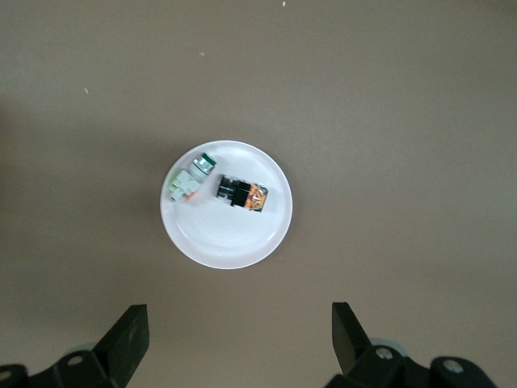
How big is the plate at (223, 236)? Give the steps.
Actual size ≈ 18.6 cm
Edges: (161, 204), (292, 204)
Apparent size = 292 - 161 = 131 px
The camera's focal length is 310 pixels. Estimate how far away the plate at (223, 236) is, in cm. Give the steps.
Depth = focal length * actual size / apparent size = 310 * 18.6 / 131 = 44.0 cm
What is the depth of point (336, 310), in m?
0.140
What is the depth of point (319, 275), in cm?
47.9
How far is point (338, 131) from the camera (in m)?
0.447
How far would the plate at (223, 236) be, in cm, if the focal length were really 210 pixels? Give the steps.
Depth = focal length * actual size / apparent size = 210 * 18.6 / 131 = 29.8 cm
